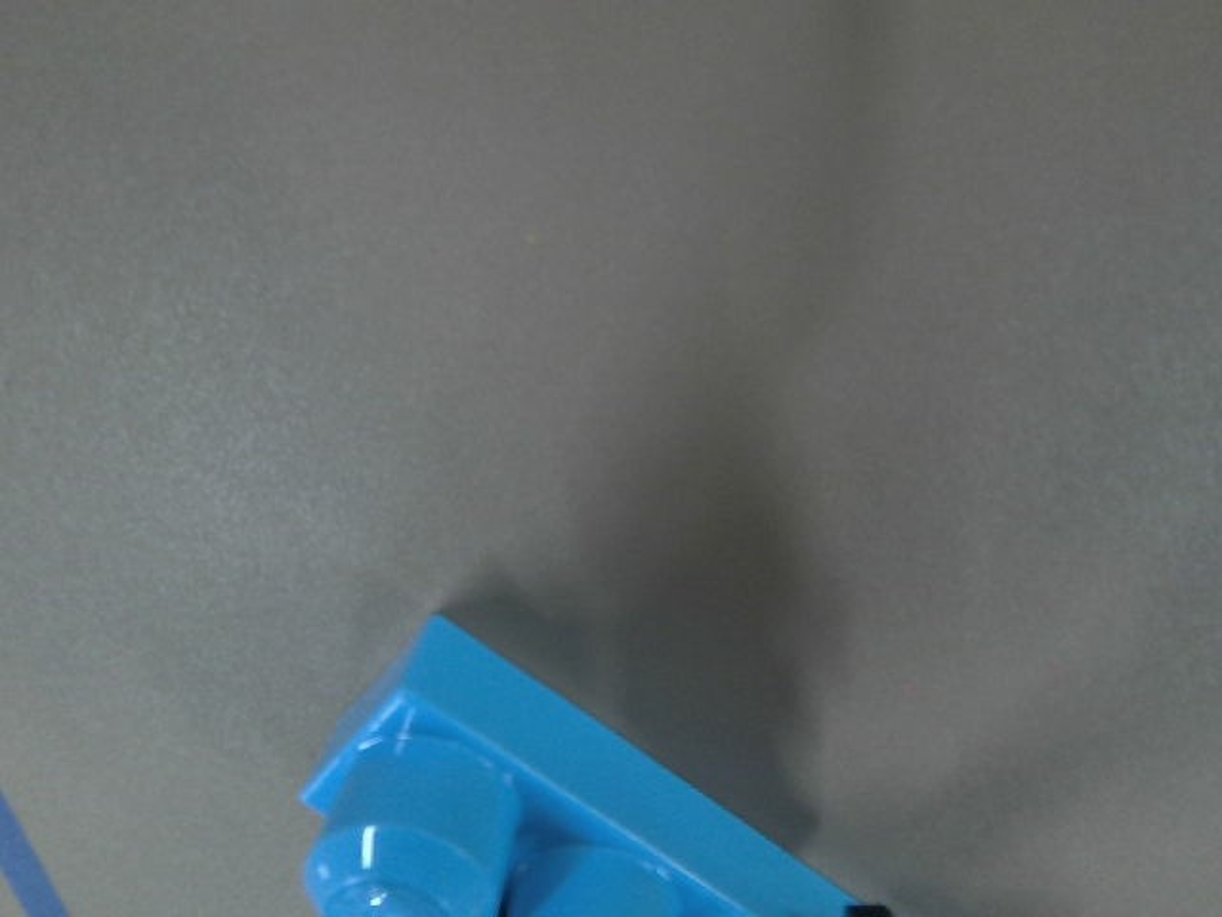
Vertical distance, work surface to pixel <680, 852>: 0.9 in
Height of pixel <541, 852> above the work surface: 1.0 in
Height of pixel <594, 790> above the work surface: 0.8 in
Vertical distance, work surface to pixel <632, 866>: 1.0 in
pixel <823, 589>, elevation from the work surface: 0.0 in
